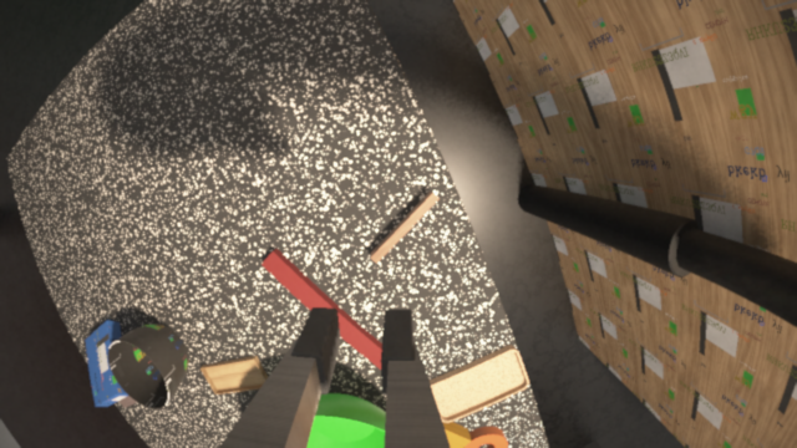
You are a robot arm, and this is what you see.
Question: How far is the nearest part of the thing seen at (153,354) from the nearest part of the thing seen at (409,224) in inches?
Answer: 11.6 inches

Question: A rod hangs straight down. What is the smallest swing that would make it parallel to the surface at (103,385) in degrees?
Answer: 55°

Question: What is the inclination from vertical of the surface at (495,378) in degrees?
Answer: 90°

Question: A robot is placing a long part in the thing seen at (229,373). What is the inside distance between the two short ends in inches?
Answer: 3.6 inches

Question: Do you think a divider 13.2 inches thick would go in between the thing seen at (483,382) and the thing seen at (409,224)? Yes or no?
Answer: No

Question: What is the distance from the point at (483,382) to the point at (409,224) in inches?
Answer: 9.6 inches

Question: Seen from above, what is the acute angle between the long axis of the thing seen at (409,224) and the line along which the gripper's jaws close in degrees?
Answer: 46°

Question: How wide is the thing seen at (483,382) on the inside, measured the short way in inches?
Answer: 2.8 inches

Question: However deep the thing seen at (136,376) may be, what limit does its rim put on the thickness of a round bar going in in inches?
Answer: 4.1 inches

